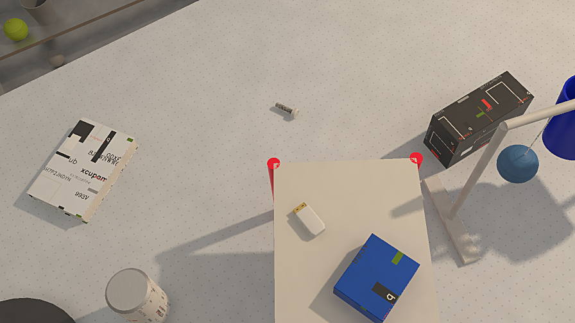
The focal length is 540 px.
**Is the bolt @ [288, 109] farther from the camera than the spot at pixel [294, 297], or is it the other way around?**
the bolt @ [288, 109]

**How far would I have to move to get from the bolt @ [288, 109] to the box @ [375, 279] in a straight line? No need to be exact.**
45 cm

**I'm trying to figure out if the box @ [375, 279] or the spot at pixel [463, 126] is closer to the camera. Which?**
the box @ [375, 279]

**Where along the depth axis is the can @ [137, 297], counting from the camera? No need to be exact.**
76 cm

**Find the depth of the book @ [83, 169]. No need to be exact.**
97 cm

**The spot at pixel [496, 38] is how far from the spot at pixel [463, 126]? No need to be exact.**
31 cm

